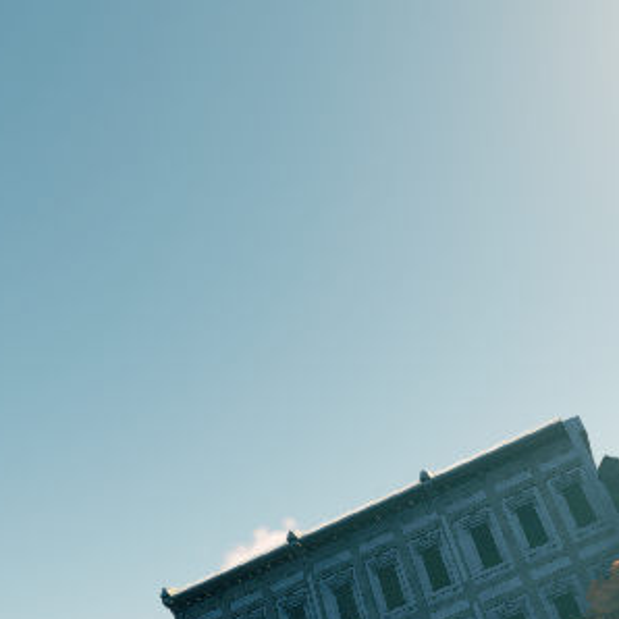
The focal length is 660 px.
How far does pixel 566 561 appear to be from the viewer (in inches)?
716

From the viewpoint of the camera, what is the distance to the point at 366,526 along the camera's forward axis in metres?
21.7

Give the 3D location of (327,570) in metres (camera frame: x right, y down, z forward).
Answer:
(0.70, 8.85, 21.61)

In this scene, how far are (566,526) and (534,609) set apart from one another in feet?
8.90

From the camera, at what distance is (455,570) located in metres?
19.8

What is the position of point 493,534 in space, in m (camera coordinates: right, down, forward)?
(5.90, 7.26, 19.74)

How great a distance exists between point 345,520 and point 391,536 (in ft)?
5.33

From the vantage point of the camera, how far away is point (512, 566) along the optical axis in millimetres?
19016

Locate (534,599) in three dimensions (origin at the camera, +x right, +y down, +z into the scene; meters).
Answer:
(6.75, 8.72, 18.03)

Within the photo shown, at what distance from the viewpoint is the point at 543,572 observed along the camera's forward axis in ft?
60.2

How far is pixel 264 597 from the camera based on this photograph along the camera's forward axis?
2217 centimetres

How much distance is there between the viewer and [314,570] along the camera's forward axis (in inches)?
862

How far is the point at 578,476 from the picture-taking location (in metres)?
19.3

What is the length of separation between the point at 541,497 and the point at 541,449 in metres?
1.55

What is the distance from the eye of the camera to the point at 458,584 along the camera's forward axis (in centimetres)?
1944
